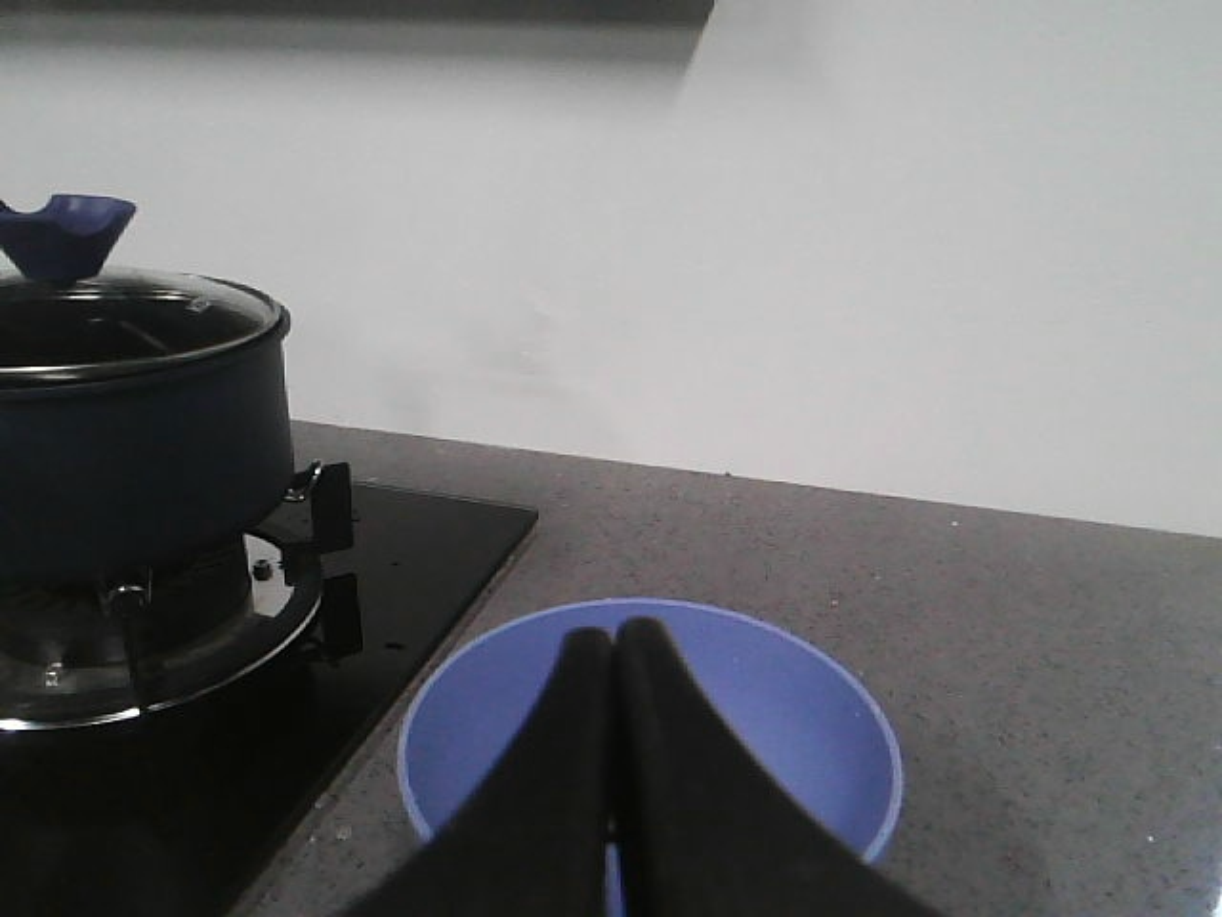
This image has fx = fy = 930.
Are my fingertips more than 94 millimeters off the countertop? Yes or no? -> Yes
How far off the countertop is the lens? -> The lens's height over the countertop is 259 millimeters.
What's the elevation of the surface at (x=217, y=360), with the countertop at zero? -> The surface at (x=217, y=360) is 147 millimeters above the countertop.
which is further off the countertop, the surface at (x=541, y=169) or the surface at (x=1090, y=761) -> The one that's higher is the surface at (x=541, y=169).
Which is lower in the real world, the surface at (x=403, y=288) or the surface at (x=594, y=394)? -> The one that's lower is the surface at (x=594, y=394).
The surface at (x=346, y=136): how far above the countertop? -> Measured up from the countertop, the surface at (x=346, y=136) is at 207 millimeters.
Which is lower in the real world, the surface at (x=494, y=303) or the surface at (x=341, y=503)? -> The one that's lower is the surface at (x=341, y=503).
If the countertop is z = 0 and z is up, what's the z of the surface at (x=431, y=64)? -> The surface at (x=431, y=64) is 254 millimeters above the countertop.
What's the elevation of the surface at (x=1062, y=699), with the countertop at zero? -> Relative to the countertop, the height of the surface at (x=1062, y=699) is 0 millimeters.
